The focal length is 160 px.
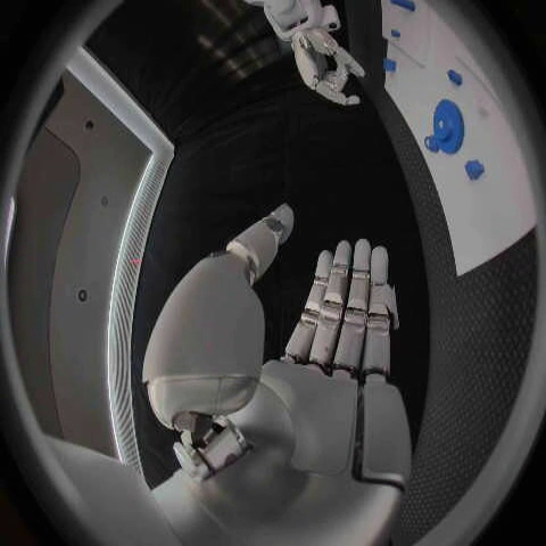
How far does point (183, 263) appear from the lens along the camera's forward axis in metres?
0.897

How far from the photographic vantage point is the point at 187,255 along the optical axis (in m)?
0.898

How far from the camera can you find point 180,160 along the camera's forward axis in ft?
4.090

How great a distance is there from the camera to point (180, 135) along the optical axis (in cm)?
124.3

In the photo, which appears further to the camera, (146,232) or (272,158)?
(146,232)

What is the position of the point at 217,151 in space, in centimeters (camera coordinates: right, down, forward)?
(-45.8, -76.7, 103.2)

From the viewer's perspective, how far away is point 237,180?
879 millimetres

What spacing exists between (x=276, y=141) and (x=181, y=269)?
2.894 ft

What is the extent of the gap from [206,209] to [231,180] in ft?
0.732

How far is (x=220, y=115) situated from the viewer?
44.80 inches

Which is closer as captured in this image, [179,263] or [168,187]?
[179,263]

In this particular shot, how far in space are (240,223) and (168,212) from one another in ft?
2.677

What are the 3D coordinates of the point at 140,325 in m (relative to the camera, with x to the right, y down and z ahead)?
(-1.141, 0.356, 0.979)

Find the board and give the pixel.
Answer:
(495, 192)

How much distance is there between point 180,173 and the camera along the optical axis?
1176 mm

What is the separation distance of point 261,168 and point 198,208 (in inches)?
18.94

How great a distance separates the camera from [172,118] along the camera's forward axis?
3.491 feet

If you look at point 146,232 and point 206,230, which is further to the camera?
point 146,232
